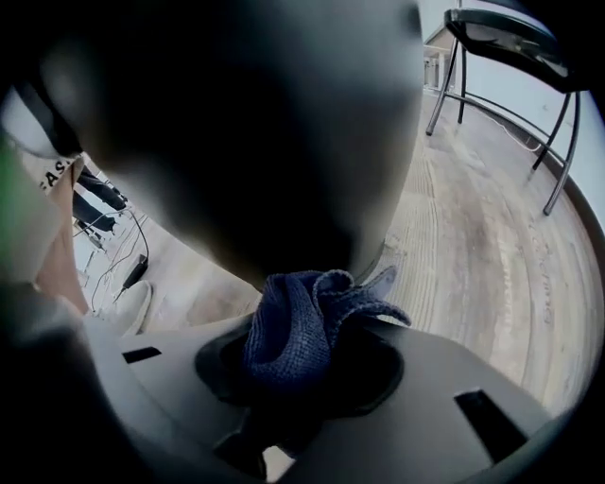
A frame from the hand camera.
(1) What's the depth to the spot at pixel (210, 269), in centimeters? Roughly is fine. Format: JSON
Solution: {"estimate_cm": 23}
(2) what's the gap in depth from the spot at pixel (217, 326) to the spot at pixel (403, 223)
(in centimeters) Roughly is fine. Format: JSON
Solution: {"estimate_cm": 12}
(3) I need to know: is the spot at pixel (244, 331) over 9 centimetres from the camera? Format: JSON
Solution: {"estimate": false}
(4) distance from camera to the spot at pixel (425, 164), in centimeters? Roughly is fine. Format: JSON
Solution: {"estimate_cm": 24}
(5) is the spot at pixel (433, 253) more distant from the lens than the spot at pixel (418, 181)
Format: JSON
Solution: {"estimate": false}
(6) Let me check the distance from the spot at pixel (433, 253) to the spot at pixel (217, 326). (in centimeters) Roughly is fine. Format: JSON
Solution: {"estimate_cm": 24}
